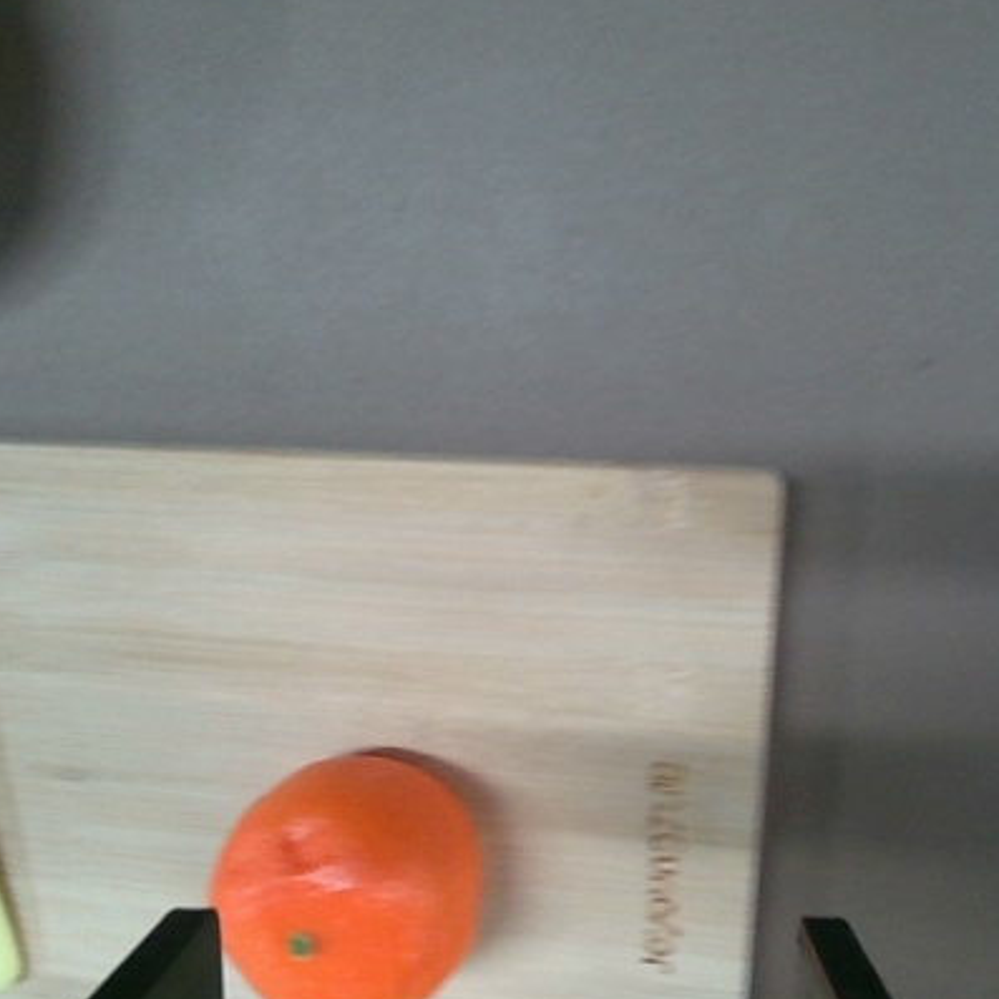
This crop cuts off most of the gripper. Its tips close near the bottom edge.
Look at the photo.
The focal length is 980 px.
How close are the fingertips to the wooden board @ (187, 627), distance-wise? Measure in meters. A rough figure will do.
Approximately 0.18 meters
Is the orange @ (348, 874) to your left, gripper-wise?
Yes
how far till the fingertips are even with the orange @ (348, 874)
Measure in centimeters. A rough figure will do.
Approximately 9 centimeters
